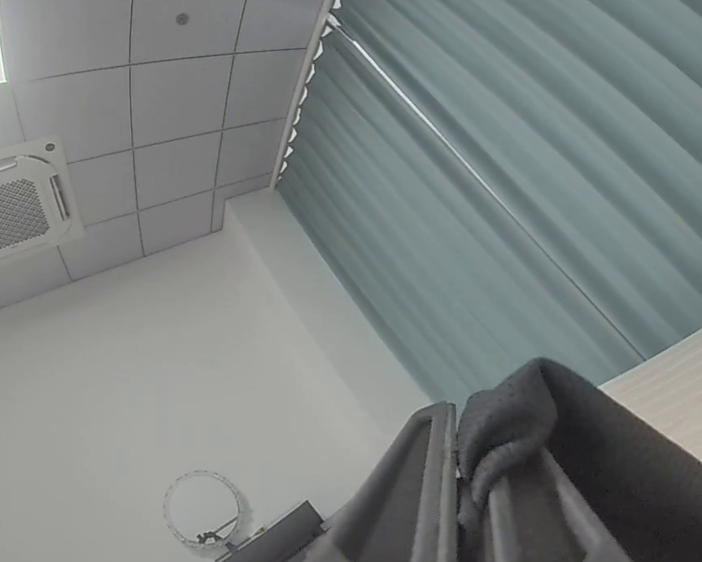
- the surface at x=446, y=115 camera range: 1.93 meters
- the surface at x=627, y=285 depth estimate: 1.55 meters
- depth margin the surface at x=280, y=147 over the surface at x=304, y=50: 0.77 meters
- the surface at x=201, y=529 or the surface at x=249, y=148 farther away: the surface at x=249, y=148
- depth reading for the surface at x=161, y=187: 2.88 meters
